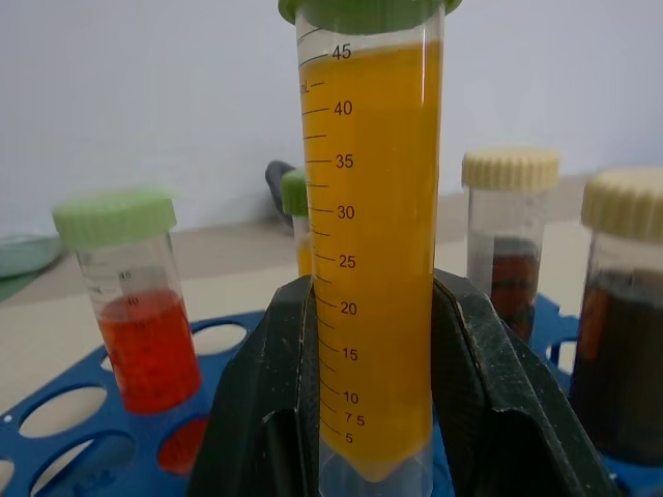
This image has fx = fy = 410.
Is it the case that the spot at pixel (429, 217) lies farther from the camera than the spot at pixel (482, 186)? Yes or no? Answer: No.
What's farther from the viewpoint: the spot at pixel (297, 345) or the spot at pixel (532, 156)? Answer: The spot at pixel (532, 156).
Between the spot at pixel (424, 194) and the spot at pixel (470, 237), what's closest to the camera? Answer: The spot at pixel (424, 194).
